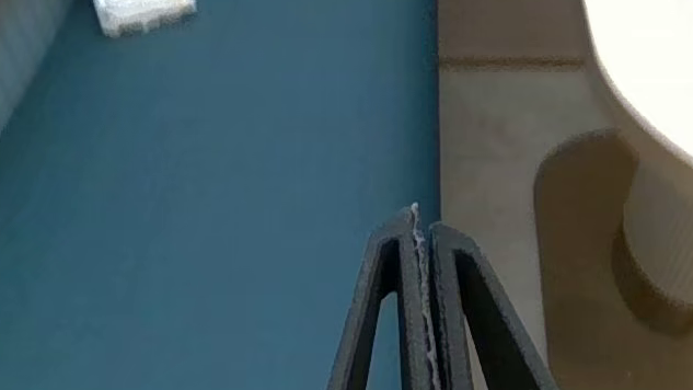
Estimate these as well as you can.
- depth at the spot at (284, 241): 68.3 cm.
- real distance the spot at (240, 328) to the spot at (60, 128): 36.7 cm.
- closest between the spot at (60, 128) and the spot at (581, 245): The spot at (60, 128).
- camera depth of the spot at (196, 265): 66.7 cm.
